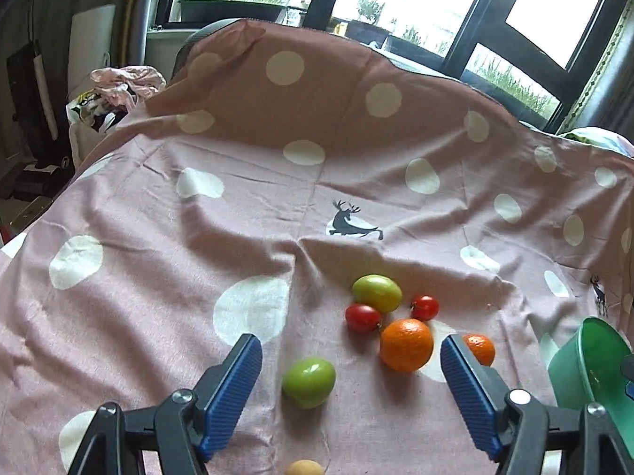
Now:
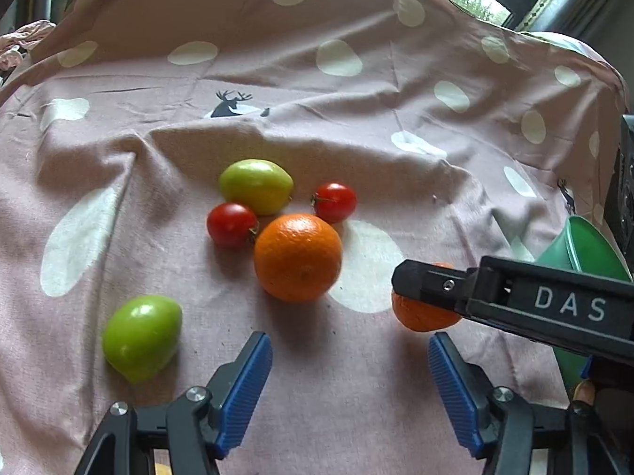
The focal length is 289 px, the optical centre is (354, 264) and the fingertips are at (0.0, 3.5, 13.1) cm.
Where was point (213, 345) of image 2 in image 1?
[348, 392]
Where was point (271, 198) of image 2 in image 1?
[388, 304]
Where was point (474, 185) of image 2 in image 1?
[517, 295]
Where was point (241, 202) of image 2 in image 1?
[370, 304]
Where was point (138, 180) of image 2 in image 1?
[298, 276]
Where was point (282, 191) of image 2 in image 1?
[395, 300]
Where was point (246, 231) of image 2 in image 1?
[375, 324]
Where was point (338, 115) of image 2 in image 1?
[424, 233]
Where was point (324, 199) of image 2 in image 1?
[420, 307]
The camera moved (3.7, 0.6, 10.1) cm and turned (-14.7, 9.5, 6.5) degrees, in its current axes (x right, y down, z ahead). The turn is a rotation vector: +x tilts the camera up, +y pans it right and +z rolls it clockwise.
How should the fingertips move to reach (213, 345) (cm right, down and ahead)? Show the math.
Match in image 1: (348, 392)
Lens distortion: too large to triangulate
Depth ≈ 12.8 cm
Right of the camera ≈ -7.1 cm
Down from the camera ≈ 4.1 cm
From the fingertips = (right, down, depth) - fingertips = (-7.1, 4.1, 12.8) - (0.0, 3.5, 13.1) = (-7.1, 0.6, -0.3) cm
If I closed now, would that point be between the fingertips? no
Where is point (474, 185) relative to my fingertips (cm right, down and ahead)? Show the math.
Match in image 1: (517, 295)
Lens distortion: too large to triangulate
Depth ≈ 24.4 cm
Right of the camera ≈ 11.1 cm
Down from the camera ≈ -7.3 cm
From the fingertips = (right, down, depth) - fingertips = (11.1, -7.3, 24.4) - (0.0, 3.5, 13.1) = (11.1, -10.8, 11.3) cm
If I closed now, would that point be between the fingertips? no
